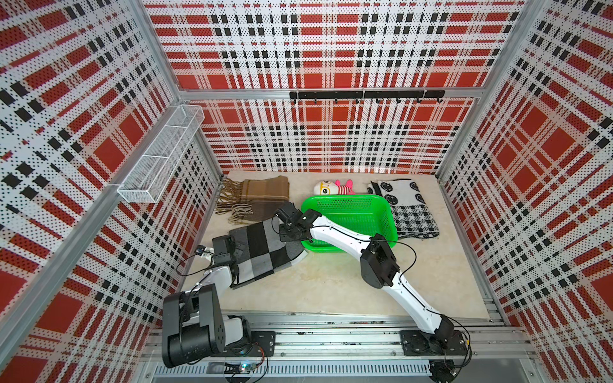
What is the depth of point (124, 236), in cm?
67.5
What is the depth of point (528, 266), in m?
0.757
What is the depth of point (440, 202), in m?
1.133
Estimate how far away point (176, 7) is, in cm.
72.0
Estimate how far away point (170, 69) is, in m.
0.842
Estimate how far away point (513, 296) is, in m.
0.813
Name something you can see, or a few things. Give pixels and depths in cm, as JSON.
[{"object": "black hook rail", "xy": [355, 95], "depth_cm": 90.3}, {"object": "white wire mesh shelf", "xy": [140, 184], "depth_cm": 68.9}]
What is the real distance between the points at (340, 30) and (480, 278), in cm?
103.9
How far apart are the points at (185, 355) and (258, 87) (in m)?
0.861
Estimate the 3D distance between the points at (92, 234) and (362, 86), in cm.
94.9
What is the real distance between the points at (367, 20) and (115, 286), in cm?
108.3
